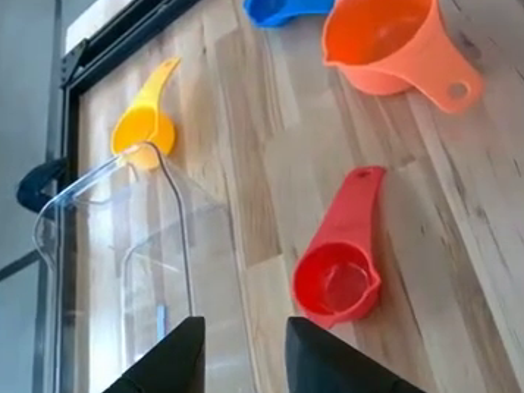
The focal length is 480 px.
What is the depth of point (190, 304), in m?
0.453
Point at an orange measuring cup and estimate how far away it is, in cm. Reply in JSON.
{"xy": [366, 49], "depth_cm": 40.5}
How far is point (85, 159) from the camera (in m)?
0.653
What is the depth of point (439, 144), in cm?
34.9
